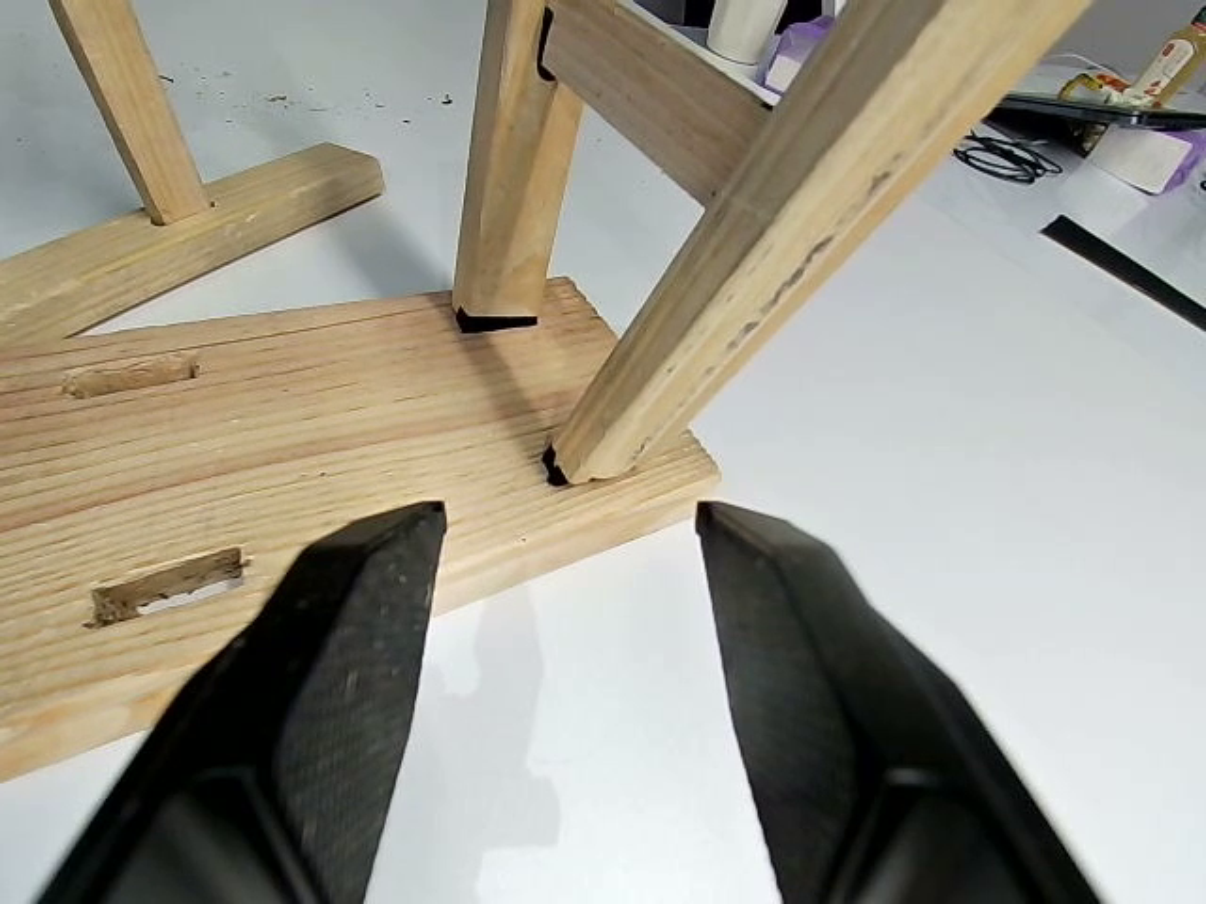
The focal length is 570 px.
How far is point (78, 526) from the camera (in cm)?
15.1
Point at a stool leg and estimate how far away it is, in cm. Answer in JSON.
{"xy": [102, 32], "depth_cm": 19.4}
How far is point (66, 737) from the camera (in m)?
0.132
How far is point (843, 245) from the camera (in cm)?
12.4
